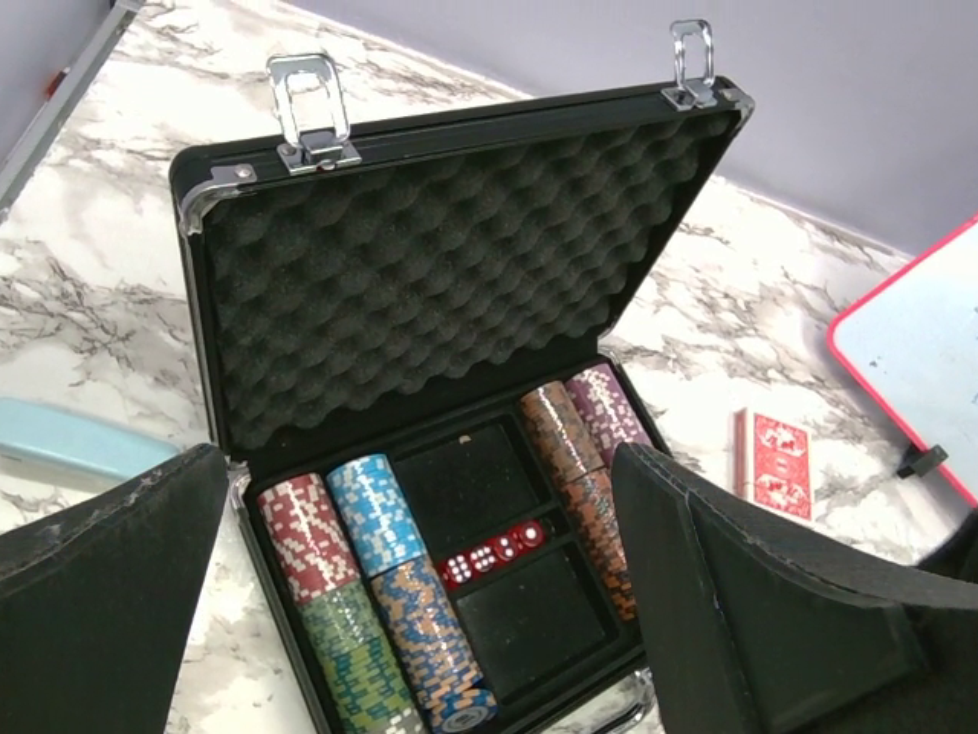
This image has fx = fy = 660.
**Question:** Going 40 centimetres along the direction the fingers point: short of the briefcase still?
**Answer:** No.

